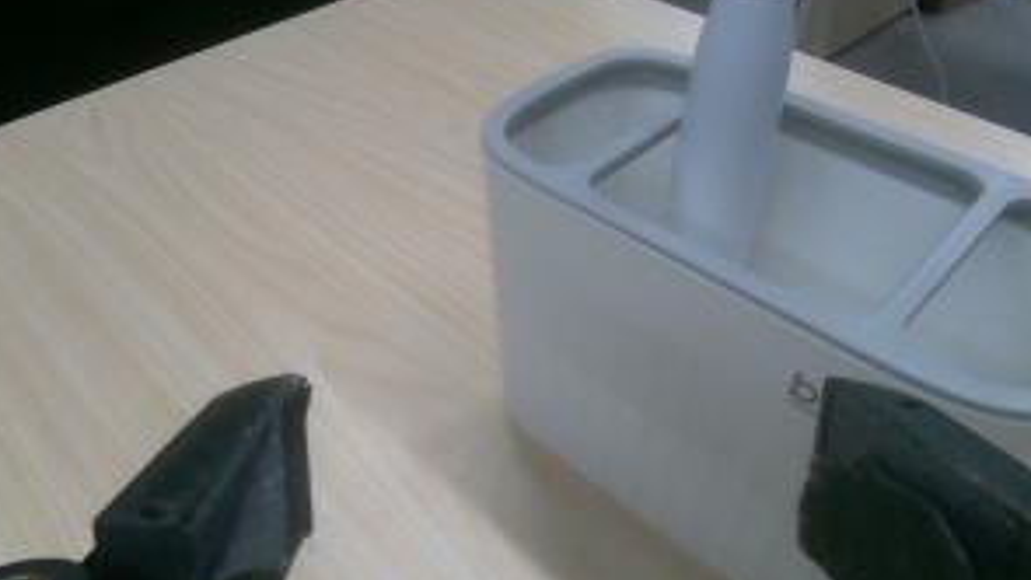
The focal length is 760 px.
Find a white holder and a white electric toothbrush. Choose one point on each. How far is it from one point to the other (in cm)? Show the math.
White holder: at (938, 281), depth ≈ 15.7 cm
White electric toothbrush: at (742, 50), depth ≈ 17.0 cm
Offset in the image plane ≈ 6.5 cm
Depth offset = 17.0 - 15.7 = 1.3 cm
Distance = √(offset in the image plane² + depth offset²) = √(6.5² + 1.3²) = 6.6 cm
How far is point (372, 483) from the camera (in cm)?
26.1
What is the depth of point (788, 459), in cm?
17.5
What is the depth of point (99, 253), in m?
0.350
